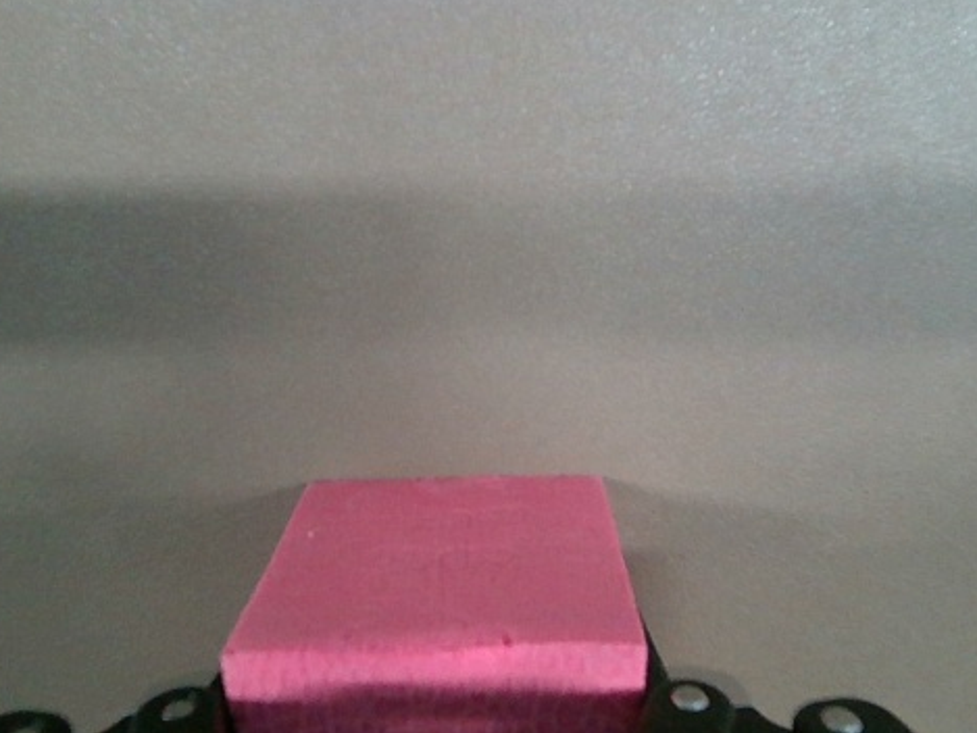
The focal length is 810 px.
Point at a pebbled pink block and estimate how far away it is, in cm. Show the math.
Location: (434, 654)
Edges: (226, 648), (644, 648)
Size in the image = 644 - 226 = 418 px
Real size ~ 5.6 cm
Depth = focal length * real size / size in the image = 810 * 5.6 / 418 = 10.9 cm
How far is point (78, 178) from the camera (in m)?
0.15
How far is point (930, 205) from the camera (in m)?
0.15
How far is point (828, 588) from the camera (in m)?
0.17
